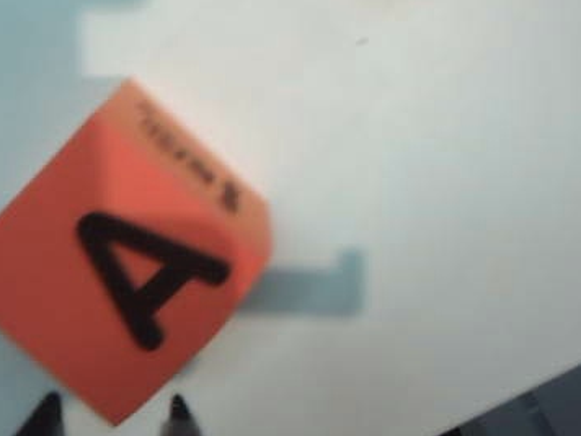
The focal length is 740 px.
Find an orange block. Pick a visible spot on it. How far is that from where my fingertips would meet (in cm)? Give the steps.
Where the fingertips would meet: pixel (114, 424), depth ≈ 9.5 cm
Orange block: pixel (128, 252), depth ≈ 15.5 cm
Ahead = object depth − fingertip depth = 15.5 − 9.5 = 6.0 cm
Right of the fingertips ≈ -0.3 cm
Down from the fingertips ≈ -1.2 cm
Straight-line distance = √(ahead² + right² + down²) = √(6.0² + (-0.3)² + (-1.2)²) = 6.1 cm
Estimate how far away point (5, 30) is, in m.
0.198
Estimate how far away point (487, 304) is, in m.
0.205
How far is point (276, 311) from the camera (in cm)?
21.0
